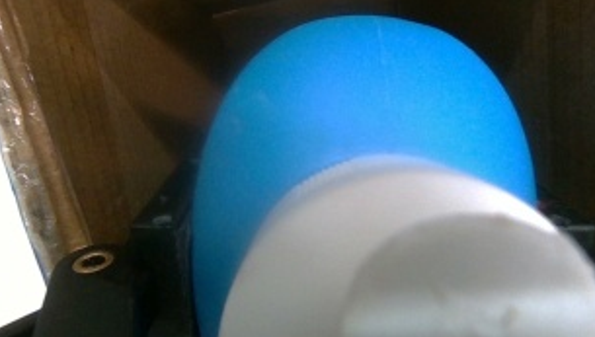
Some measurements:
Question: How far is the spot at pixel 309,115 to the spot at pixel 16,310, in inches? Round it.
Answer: Somewhere around 11 in.

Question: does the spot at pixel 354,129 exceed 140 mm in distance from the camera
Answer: Nope.

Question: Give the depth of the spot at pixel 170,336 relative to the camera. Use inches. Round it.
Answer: Approximately 3 in.

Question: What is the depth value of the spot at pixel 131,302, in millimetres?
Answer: About 69 mm from the camera.

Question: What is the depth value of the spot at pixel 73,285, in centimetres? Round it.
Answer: I'd say 7 cm.

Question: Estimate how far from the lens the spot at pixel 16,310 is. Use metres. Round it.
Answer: Maybe 0.27 m.

